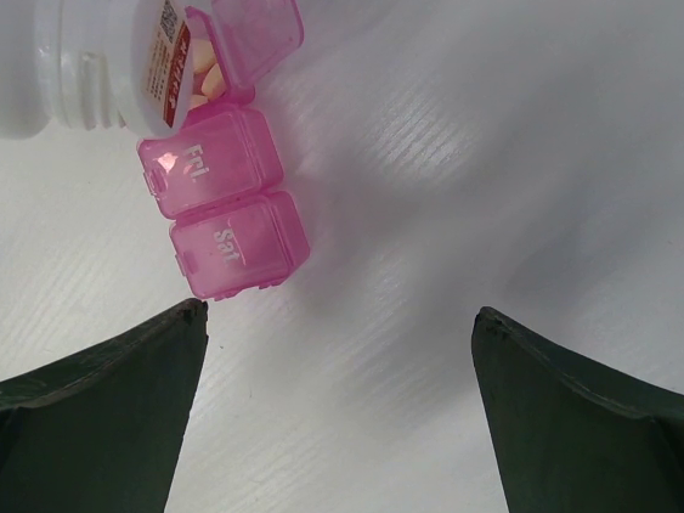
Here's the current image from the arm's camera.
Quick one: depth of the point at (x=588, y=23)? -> Approximately 13.0 cm.
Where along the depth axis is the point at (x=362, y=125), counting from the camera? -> The camera is 15.3 cm from the point at (x=362, y=125).
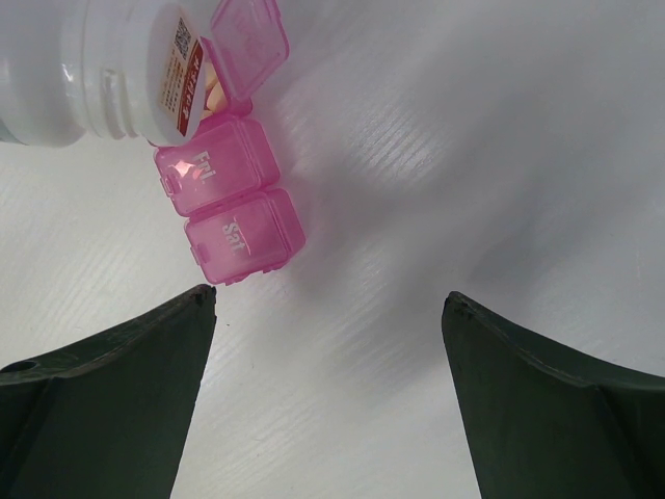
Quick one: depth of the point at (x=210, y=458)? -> Approximately 21.6 cm.
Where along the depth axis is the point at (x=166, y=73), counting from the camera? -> The camera is 11.0 cm from the point at (x=166, y=73).
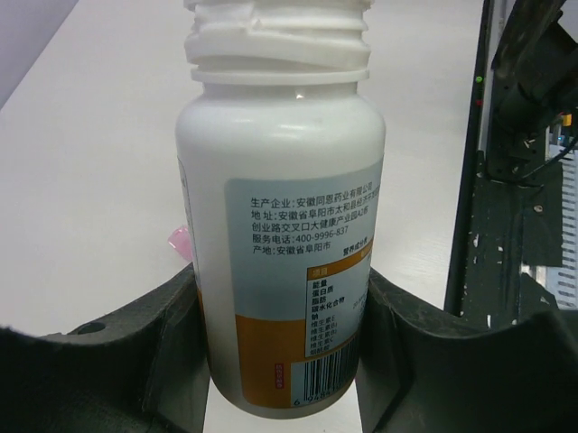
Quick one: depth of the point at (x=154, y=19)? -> Approximately 61.0 cm.
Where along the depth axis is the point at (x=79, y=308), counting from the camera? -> The camera is 42.5 cm from the point at (x=79, y=308).
